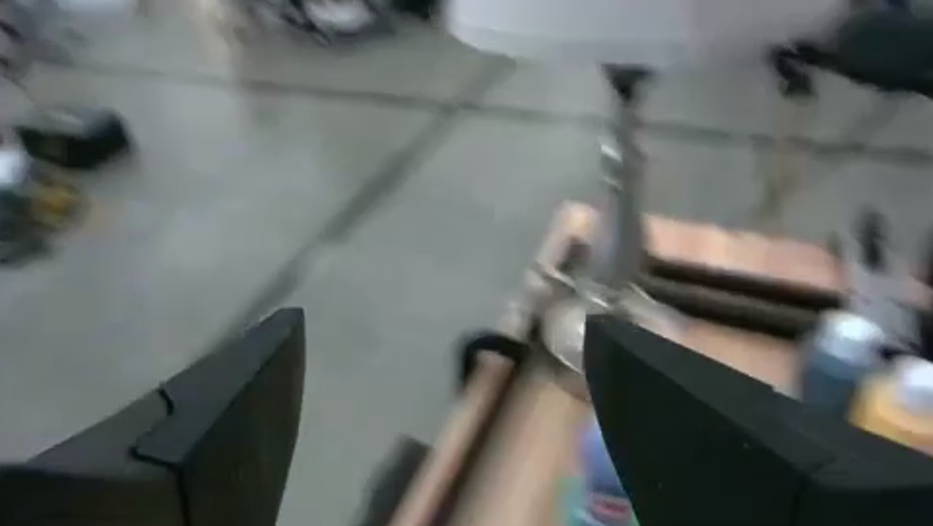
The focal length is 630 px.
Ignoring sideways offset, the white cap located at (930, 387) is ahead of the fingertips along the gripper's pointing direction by 23 cm.
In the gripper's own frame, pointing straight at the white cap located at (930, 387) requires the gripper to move down.
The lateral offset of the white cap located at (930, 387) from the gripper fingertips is 33 cm to the right.
